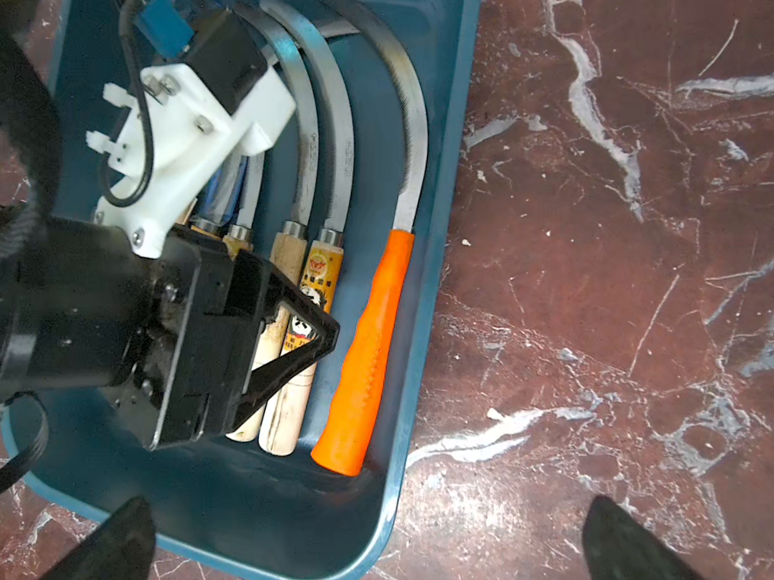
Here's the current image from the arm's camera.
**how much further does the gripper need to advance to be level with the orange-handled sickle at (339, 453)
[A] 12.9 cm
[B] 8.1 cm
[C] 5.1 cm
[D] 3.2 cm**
[A]

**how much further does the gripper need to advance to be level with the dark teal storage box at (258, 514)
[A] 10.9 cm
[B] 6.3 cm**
[A]

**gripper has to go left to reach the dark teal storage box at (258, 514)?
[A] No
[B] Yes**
[B]

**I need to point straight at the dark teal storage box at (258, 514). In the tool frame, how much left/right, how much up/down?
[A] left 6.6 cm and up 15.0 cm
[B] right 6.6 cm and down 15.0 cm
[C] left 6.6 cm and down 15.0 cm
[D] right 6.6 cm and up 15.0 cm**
[C]

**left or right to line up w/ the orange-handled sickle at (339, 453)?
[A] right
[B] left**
[B]

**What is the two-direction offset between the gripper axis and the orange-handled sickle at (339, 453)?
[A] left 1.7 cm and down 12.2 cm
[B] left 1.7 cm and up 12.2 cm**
[A]

